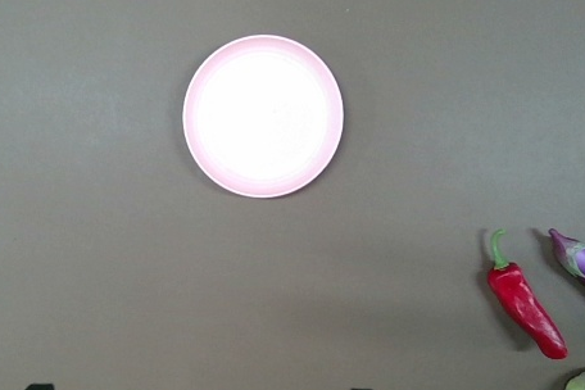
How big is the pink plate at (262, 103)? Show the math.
Actual span: about 20.0 cm
Opposite edges: (262, 35), (262, 196)
Span in pixels = 196 - 35 = 161 px
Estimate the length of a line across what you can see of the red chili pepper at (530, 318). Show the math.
Actual span: about 15.9 cm
Opposite edges: (491, 248), (552, 358)
Span in pixels = sqrt((552 - 491)^2 + (358 - 248)^2) = 126 px
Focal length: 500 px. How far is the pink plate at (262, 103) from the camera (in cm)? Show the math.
Depth = focal length * actual span / span in pixels = 500 * 20.0 / 161 = 62.1 cm
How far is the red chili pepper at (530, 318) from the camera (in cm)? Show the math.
Depth = focal length * actual span / span in pixels = 500 * 15.9 / 126 = 63.1 cm
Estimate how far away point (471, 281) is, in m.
0.66
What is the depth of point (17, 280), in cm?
67.9
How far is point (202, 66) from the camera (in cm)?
61.6
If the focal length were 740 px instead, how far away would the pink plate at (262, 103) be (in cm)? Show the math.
Depth = focal length * actual span / span in pixels = 740 * 20.0 / 161 = 91.9 cm
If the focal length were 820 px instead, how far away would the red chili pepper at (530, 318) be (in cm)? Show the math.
Depth = focal length * actual span / span in pixels = 820 * 15.9 / 126 = 103.5 cm
